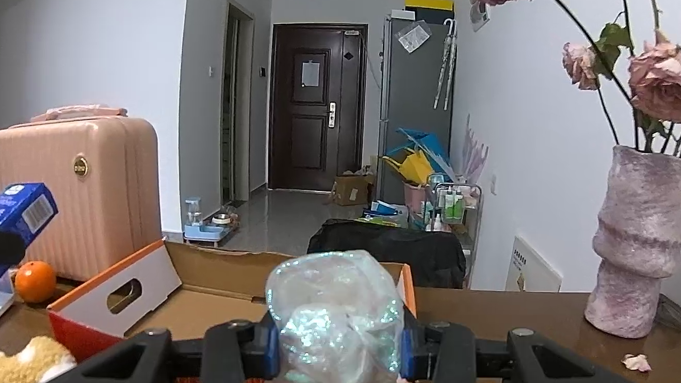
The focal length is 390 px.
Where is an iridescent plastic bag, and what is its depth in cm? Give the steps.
Position in the image: (337, 308)
Edge pixels: (279, 330), (401, 331)
Size in the image = sqrt((401 - 279)**2 + (331 - 330)**2) = 122 px
Real size ~ 3.6 cm
Depth = focal length * real size / size in the image = 390 * 3.6 / 122 = 11.5 cm
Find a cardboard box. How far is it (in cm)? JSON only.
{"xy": [184, 289], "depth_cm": 49.3}
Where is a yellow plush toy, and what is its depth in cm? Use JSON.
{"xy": [44, 359], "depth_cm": 22.9}
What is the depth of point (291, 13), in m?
4.278
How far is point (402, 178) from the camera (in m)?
2.809
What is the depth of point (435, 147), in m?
2.473
